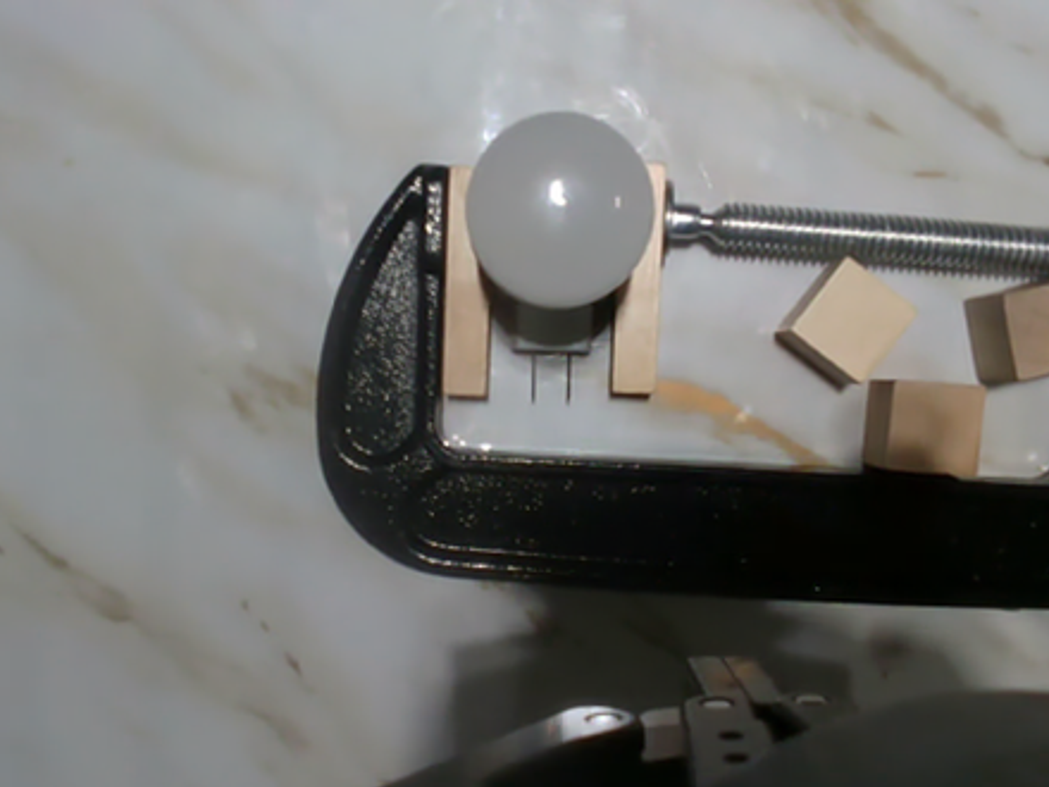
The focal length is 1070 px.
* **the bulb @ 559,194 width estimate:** 4.7 cm
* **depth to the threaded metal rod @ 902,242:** 36.0 cm
